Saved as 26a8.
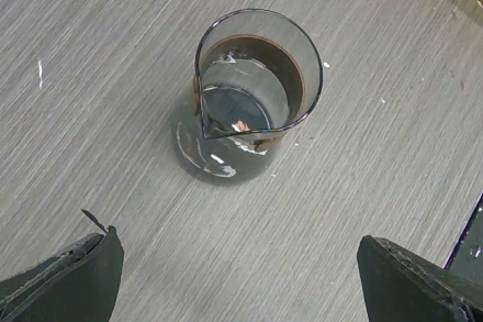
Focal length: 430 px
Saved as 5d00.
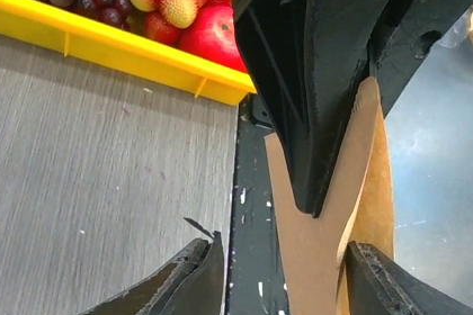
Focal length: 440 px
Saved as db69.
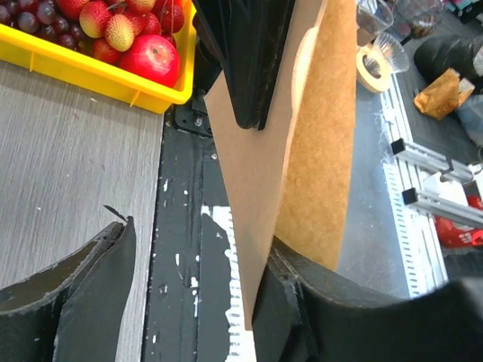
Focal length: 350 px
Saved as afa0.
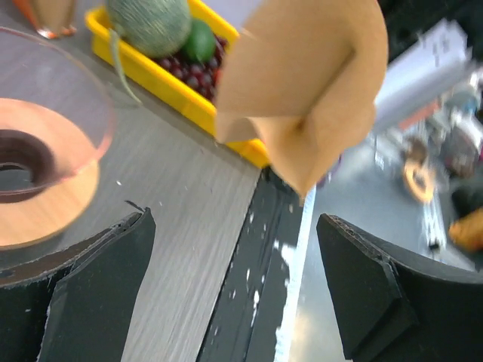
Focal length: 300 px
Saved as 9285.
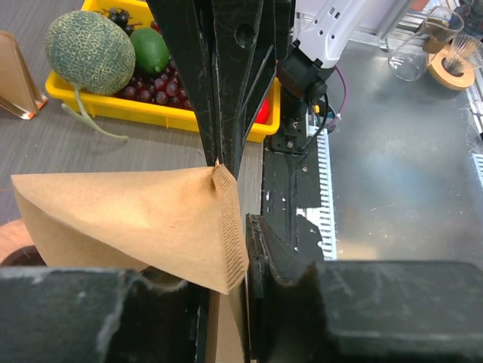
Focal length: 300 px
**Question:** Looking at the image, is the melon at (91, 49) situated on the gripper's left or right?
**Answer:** Left.

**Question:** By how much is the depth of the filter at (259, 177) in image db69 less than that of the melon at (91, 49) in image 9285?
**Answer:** 0.27 m.

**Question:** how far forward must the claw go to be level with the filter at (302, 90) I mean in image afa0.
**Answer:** 0.07 m.

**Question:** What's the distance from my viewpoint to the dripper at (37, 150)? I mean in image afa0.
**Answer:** 0.23 m.

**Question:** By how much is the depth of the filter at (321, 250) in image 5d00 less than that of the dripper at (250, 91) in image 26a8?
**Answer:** 0.19 m.

